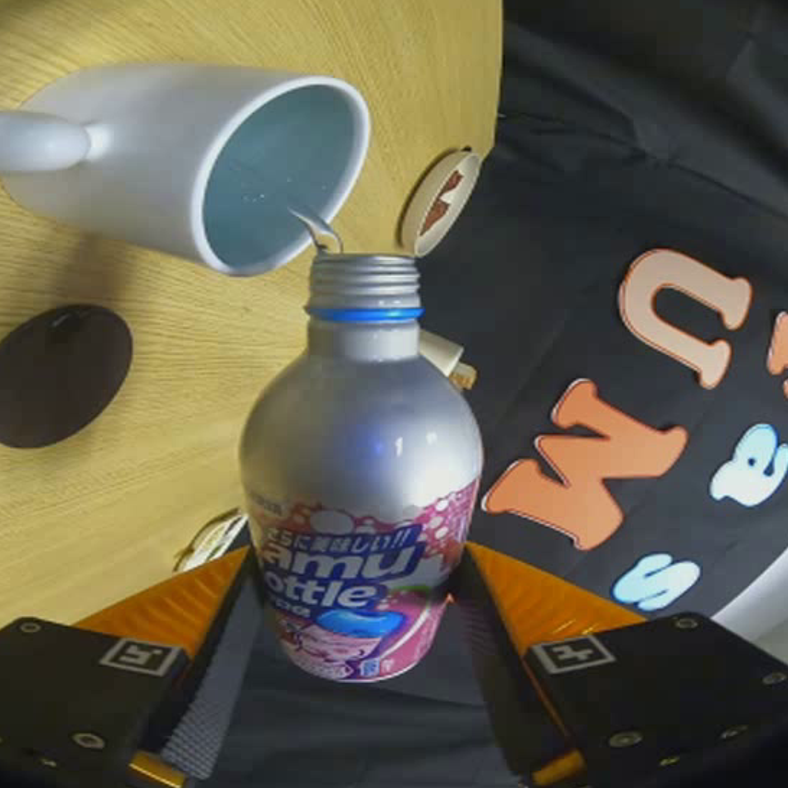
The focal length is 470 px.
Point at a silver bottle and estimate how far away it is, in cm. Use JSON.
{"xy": [362, 482], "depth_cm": 9.9}
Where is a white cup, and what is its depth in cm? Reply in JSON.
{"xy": [189, 158], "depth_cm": 8.3}
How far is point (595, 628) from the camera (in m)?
0.077
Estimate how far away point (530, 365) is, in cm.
66.9
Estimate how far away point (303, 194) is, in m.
0.145
